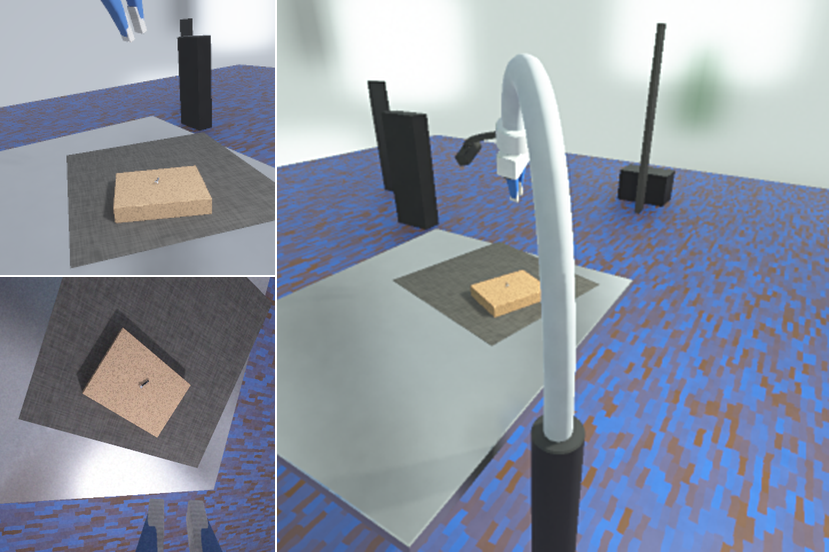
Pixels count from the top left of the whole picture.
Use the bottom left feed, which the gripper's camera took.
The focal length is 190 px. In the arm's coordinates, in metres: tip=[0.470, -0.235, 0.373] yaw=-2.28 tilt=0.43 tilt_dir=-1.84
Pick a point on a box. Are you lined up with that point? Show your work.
Box: pixel (127, 379)
Spot straight below the gripper: (108, 414)
Offset right in the picture ~ 0.031 m
Offset up in the picture ~ 0.066 m
Picture right, in the arm's axes = (cos(yaw), sin(yaw)) = (cos(-2.28), sin(-2.28)) = (-0.651, -0.759)
Picture up, in the arm's axes = (-sin(yaw), cos(yaw)) = (0.759, -0.651)
Move = offset right * picture right + offset up * picture up = 0.031 * (-0.651, -0.759) + 0.066 * (0.759, -0.651) = (0.030, -0.066) m
New position = tip + move = (0.470, -0.235) + (0.030, -0.066) = (0.500, -0.301) m
Distance to move = sqrt(0.030**2 + (-0.066)**2) = 0.072 m
Lined up (within 0.02 m)? 0.072 >= 0.02, so no
